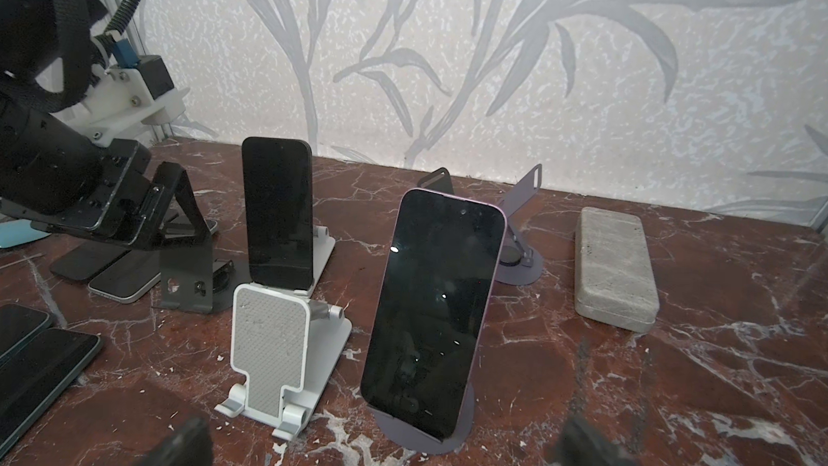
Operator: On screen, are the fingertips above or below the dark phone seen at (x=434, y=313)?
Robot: below
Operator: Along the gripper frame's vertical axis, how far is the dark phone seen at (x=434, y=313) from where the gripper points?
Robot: down 2.3 in
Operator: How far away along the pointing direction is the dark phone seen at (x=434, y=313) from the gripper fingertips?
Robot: about 4.7 in
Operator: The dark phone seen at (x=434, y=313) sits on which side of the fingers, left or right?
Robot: right
